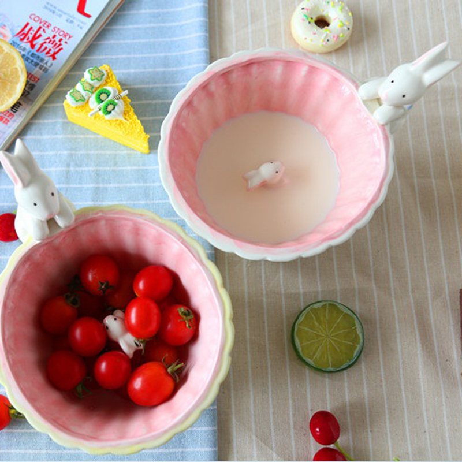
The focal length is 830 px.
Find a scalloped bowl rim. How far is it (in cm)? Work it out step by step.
Position in the image: (239, 243)
Opposite edges: (192, 78), (324, 250)
Size in pixels = √((324 − 192)² + (250 − 78)²) = 217 px
True size ≈ 14.0 cm
Depth = focal length × true size / size in pixels = 830 × 14.0 / 217 = 53.5 cm
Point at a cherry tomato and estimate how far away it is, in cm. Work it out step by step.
Position in the image: (151, 384)
Opposite edges: (130, 398), (182, 364)
Size in pixels = √((182 − 130)² + (398 − 364)²) = 62 px
True size ≈ 4.0 cm
Depth = focal length × true size / size in pixels = 830 × 4.0 / 62 = 53.5 cm
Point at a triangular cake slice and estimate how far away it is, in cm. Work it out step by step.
Position in the image: (112, 126)
Opposite edges: (77, 93), (148, 146)
Size in pixels = √((148 − 77)² + (146 − 93)²) = 89 px
True size ≈ 6.7 cm
Depth = focal length × true size / size in pixels = 830 × 6.7 / 89 = 62.5 cm
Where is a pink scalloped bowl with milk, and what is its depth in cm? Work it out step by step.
Position in the image: (291, 99)
Opposite edges: (165, 119), (392, 166)
Size in pixels = √((392 − 165)² + (166 − 119)²) = 232 px
True size ≈ 15.9 cm
Depth = focal length × true size / size in pixels = 830 × 15.9 / 232 = 56.9 cm
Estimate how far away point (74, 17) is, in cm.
64.4
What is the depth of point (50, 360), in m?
0.537
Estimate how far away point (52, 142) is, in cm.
62.8
